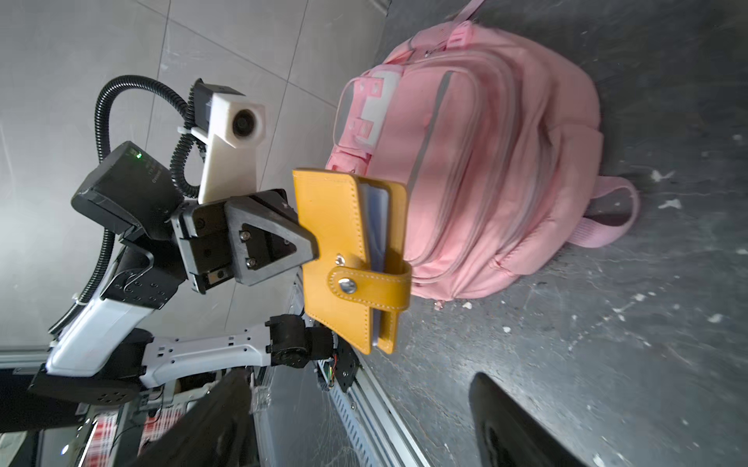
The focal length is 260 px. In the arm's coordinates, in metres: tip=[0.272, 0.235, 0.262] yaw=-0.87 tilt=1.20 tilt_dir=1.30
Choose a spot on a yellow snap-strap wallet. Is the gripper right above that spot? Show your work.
Yellow snap-strap wallet: at (339, 250)
Spot straight below the gripper: (592, 365)
Offset right in the picture ≈ -0.041 m
Offset up in the picture ≈ 0.063 m
Picture right, in the arm's axes = (cos(yaw), sin(yaw)) = (cos(-0.87), sin(-0.87)) = (0.645, -0.764)
Picture up, in the arm's axes = (-sin(yaw), cos(yaw)) = (0.764, 0.645)
Move = offset right × picture right + offset up × picture up = -0.041 × (0.645, -0.764) + 0.063 × (0.764, 0.645) = (0.022, 0.072) m
Goal = tip + move = (0.272, 0.235) + (0.022, 0.072) = (0.294, 0.307) m
Length of the move = √(0.022² + 0.072²) = 0.075 m
Lined up (within 0.02 m)? 0.075 ≥ 0.02, so no
